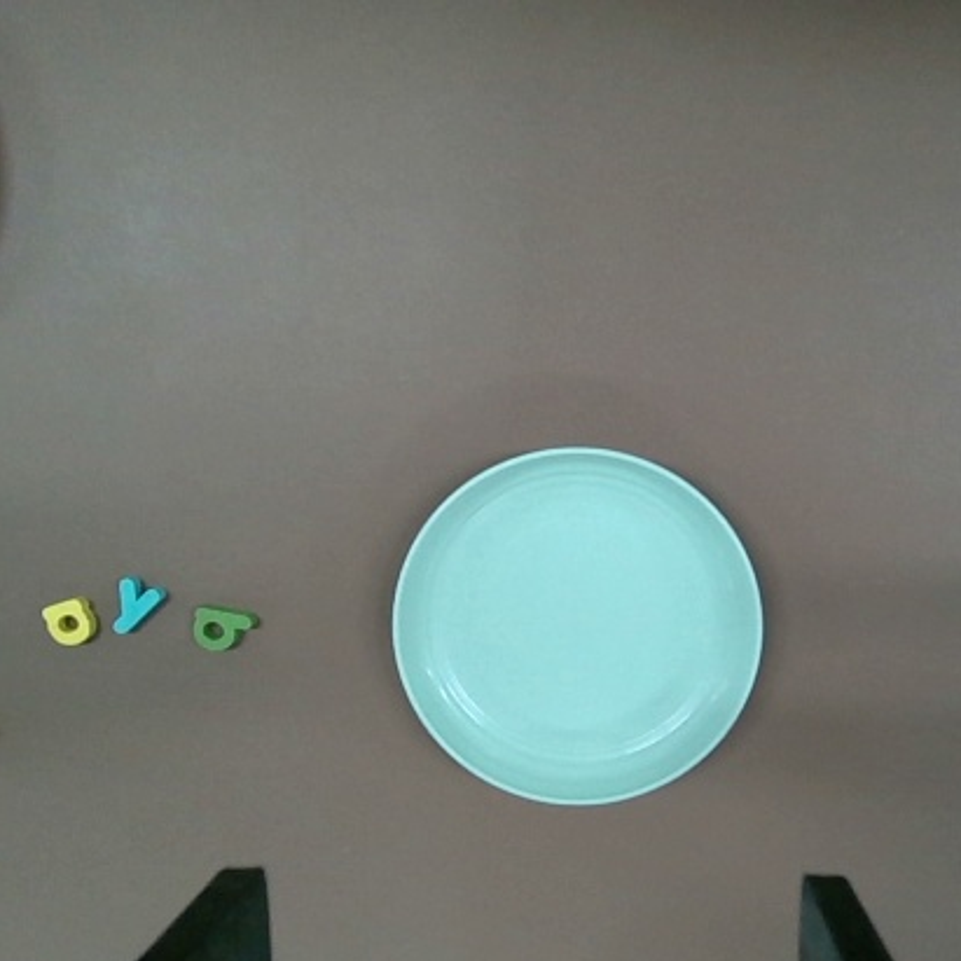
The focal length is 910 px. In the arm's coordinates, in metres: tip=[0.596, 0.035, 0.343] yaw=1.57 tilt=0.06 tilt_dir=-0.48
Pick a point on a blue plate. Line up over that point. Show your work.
Blue plate: at (578, 606)
Spot straight below the gripper: (593, 569)
Gap right in the picture ≈ -0.009 m
Gap up in the picture ≈ -0.021 m
Picture right, in the arm's axes = (cos(yaw), sin(yaw)) = (cos(1.57), sin(1.57)) = (0.001, 1.000)
Picture up, in the arm's axes = (-sin(yaw), cos(yaw)) = (-1.000, 0.001)
Move = gap right × picture right + gap up × picture up = -0.009 × (0.001, 1.000) + (-0.021) × (-1.000, 0.001) = (0.021, -0.009) m
Goal = tip + move = (0.596, 0.035) + (0.021, -0.009) = (0.617, 0.026) m
Distance to move = √(0.021² + (-0.009)²) = 0.023 m
Lined up before the move (within 0.02 m)? 0.023 ≥ 0.02, so no
